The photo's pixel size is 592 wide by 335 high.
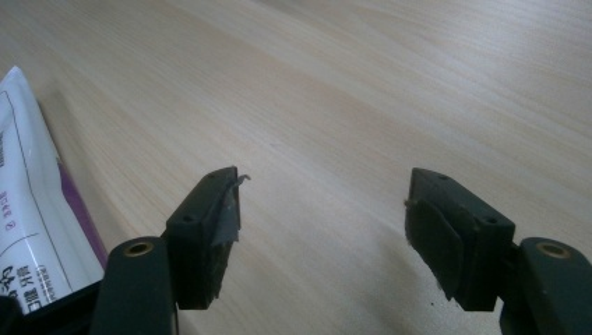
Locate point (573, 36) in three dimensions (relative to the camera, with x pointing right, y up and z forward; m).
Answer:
(0.157, 0.074, 0.171)

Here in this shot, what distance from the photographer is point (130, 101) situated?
0.590ft

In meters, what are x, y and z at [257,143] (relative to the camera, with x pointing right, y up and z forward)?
(-0.019, 0.012, 0.156)

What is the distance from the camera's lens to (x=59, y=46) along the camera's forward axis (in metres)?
0.214

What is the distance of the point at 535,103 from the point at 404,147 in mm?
72

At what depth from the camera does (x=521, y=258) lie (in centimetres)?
6.2

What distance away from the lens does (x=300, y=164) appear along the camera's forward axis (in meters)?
0.148

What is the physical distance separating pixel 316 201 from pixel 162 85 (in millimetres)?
120

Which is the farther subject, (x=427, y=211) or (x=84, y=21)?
(x=84, y=21)

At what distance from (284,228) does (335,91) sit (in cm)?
8.2

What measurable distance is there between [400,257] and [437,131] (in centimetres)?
6.6

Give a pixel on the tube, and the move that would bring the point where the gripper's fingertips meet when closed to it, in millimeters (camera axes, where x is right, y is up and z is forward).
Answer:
(27, 210), offset (-111, -10, 3)

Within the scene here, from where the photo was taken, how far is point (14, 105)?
0.150 m

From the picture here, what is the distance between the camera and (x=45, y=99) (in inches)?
7.42

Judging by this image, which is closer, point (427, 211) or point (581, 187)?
point (427, 211)

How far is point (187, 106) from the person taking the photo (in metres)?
0.173

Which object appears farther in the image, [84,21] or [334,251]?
[84,21]

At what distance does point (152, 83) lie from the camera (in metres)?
0.186
